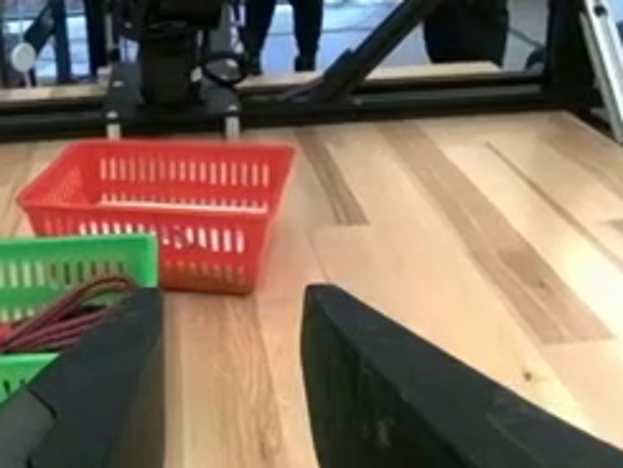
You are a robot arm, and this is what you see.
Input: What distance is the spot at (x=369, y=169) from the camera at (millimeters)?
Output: 668 mm.
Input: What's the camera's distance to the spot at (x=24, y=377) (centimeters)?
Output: 31.8 cm.
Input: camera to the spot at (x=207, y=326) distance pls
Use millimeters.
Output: 450 mm.
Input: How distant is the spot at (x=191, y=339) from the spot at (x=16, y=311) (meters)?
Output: 0.093 m.
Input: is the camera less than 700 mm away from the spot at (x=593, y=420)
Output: Yes.
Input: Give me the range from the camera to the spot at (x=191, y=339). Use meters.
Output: 0.436 m.
